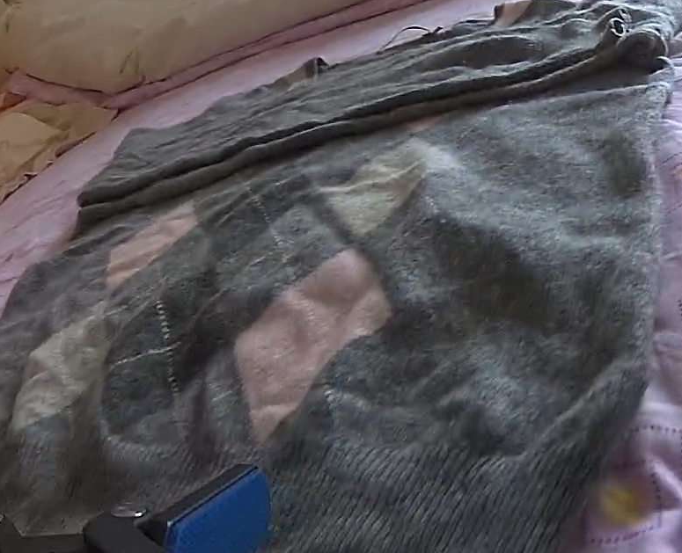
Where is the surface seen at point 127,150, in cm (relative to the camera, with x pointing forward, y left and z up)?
(51.6, 17.9, 10.3)

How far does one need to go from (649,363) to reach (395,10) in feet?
2.482

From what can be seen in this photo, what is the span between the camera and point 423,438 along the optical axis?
164mm

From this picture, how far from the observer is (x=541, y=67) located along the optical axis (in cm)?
33.3

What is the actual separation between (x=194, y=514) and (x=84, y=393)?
0.172 metres

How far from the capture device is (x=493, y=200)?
24.0 cm

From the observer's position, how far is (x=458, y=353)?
0.186 m

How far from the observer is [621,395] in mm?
144

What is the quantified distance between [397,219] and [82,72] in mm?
926

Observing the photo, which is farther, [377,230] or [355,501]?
[377,230]

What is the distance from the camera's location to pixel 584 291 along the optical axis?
7.02 inches

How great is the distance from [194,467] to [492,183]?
155 mm

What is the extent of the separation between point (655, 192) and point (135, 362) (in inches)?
8.06

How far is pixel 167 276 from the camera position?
30.1 centimetres

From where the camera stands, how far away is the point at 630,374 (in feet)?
0.486

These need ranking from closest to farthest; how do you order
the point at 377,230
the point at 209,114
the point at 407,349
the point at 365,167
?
the point at 407,349 < the point at 377,230 < the point at 365,167 < the point at 209,114

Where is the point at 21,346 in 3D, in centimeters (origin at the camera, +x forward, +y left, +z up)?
(31.5, 17.0, -3.3)

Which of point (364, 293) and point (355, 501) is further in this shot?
point (364, 293)

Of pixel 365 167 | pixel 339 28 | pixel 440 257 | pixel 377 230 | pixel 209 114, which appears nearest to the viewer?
pixel 440 257

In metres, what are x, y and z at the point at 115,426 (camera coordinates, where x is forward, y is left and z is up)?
(0.224, 0.084, -0.052)

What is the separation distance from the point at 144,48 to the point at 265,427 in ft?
2.986

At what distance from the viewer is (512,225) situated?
0.722ft

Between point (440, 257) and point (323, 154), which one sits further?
point (323, 154)
